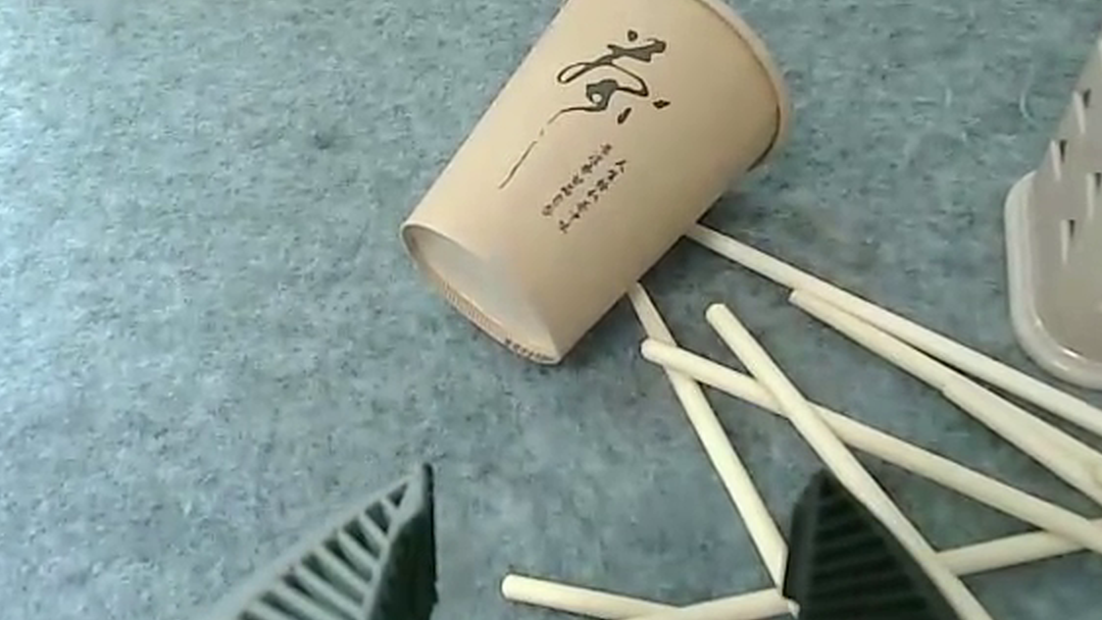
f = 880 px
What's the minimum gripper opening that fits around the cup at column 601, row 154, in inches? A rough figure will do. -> 2 in
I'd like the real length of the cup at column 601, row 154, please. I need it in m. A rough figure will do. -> 0.09 m
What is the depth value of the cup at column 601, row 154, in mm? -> 191 mm
